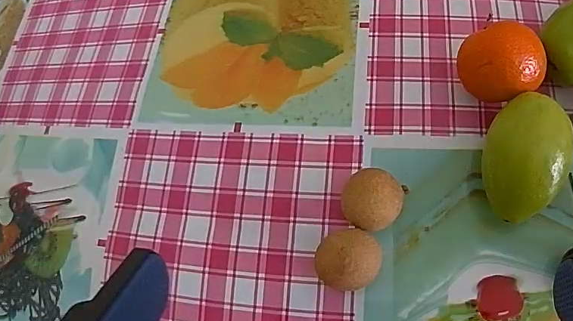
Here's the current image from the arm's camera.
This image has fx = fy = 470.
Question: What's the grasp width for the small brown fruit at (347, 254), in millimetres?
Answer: 26 millimetres.

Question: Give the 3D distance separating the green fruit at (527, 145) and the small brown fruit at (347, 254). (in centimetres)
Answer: 8.1 centimetres.

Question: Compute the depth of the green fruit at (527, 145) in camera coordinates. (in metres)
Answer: 0.172 metres.

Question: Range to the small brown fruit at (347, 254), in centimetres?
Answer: 17.2 centimetres.

